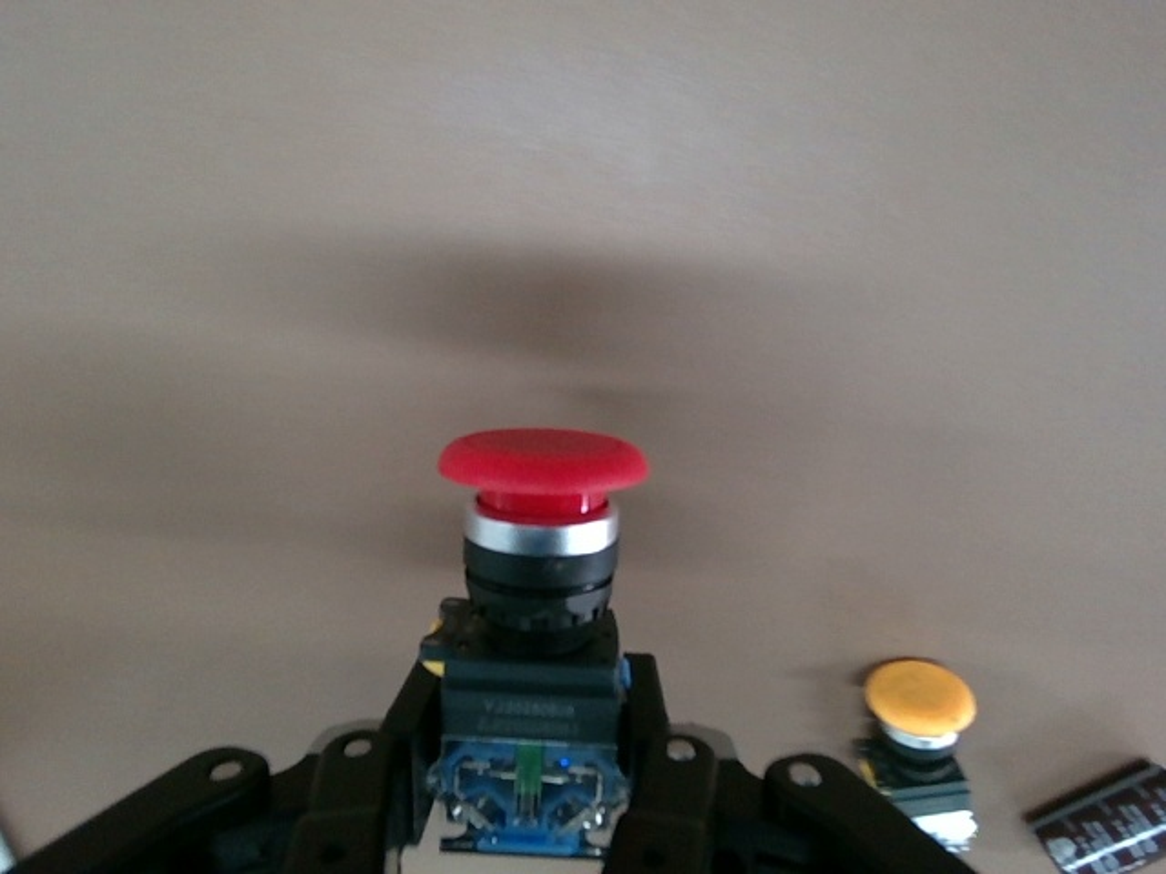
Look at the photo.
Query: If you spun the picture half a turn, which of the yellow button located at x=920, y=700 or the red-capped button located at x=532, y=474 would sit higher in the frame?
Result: The yellow button.
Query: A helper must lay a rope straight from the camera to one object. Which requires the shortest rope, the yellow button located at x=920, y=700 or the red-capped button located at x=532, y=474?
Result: The red-capped button.
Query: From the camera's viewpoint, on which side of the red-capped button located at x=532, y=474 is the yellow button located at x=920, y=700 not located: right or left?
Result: Left.
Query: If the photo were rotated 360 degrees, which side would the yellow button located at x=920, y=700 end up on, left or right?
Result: Right.
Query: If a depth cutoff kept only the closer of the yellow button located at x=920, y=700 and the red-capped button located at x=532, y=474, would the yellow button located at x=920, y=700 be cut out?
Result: Yes.
